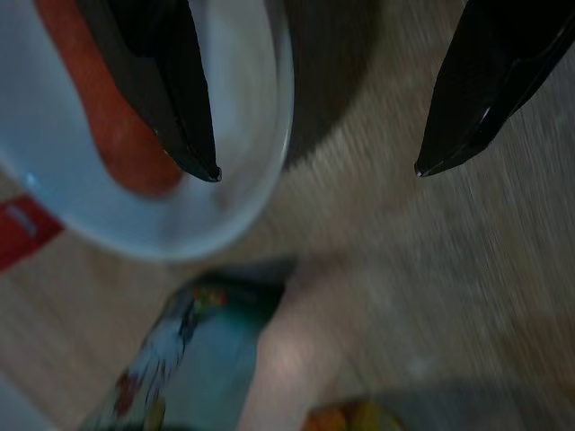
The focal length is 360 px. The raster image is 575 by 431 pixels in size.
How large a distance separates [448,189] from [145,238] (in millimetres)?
135

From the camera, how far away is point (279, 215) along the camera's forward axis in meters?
0.195

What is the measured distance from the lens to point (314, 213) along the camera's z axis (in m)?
0.185

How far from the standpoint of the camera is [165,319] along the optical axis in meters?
0.208

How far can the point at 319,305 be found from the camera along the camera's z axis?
0.219m

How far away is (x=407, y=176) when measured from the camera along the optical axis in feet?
0.509

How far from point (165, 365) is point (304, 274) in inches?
3.47

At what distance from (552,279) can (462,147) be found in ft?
0.357

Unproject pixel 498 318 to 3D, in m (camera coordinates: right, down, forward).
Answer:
(0.104, 0.047, 0.174)

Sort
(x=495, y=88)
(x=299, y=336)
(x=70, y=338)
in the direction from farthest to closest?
(x=70, y=338)
(x=299, y=336)
(x=495, y=88)

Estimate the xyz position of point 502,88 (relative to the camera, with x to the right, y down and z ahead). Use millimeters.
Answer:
(42, -26, 68)

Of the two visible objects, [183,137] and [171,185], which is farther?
[171,185]

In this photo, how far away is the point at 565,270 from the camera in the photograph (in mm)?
148

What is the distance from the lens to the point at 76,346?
393mm

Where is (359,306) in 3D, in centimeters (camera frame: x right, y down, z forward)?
(4.2, 4.9, 20.6)

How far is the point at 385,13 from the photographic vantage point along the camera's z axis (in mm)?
128

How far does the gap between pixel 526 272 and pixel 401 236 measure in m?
0.055

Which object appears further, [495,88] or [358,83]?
[358,83]

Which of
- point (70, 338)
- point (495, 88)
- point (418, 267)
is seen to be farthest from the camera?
point (70, 338)

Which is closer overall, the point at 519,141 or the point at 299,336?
the point at 519,141

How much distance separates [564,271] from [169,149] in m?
0.164

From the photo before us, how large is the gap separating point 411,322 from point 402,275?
3.3 cm

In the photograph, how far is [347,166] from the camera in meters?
0.164
